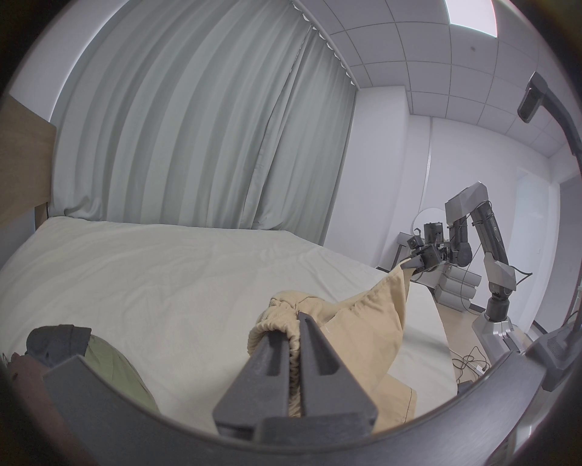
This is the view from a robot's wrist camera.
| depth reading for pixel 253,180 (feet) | 4.1 |
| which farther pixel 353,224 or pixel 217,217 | pixel 353,224 |
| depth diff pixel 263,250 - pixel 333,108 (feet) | -2.5 |
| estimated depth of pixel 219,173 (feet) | 3.4 |
